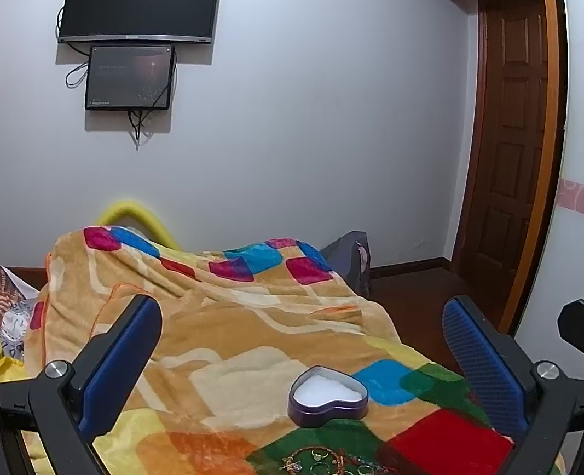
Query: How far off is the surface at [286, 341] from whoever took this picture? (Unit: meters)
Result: About 0.546m.
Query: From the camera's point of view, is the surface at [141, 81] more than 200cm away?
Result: Nope.
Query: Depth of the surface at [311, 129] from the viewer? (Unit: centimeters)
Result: About 165.9cm.
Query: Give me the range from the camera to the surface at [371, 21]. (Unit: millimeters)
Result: About 1556mm.
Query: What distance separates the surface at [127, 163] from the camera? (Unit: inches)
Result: About 54.8in.
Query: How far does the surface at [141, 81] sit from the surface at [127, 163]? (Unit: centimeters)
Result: About 37.9cm.
